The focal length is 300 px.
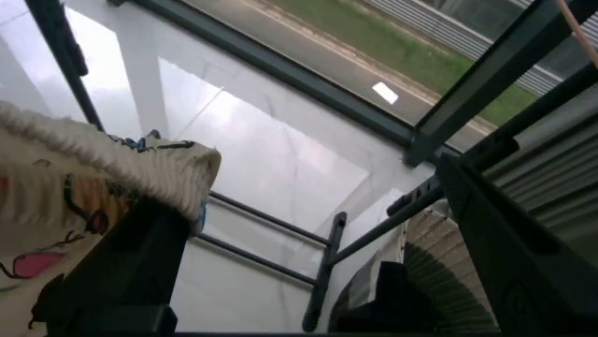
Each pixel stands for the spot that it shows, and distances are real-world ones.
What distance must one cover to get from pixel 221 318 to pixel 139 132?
24.07 inches

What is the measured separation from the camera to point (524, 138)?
921 millimetres

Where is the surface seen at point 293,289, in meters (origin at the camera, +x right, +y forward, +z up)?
(-0.010, 0.880, -0.361)

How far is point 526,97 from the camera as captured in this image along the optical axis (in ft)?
3.42

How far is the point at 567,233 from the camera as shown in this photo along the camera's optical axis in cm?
103.6

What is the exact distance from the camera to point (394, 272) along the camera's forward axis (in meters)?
0.57

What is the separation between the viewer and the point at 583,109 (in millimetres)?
784

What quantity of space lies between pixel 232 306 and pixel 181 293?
0.451 ft

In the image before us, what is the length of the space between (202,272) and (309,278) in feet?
1.01

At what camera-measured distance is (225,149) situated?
100.8 cm

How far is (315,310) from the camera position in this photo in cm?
84.9

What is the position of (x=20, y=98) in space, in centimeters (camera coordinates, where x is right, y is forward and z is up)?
(-79.6, 85.6, 19.2)

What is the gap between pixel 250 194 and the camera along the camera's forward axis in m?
0.95

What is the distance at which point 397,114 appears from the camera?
4.179ft

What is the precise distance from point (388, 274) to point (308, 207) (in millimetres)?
437

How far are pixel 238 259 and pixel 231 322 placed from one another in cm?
16.4

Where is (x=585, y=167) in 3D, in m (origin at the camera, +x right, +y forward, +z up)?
(0.834, 0.861, -0.005)

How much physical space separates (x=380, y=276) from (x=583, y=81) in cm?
42.5
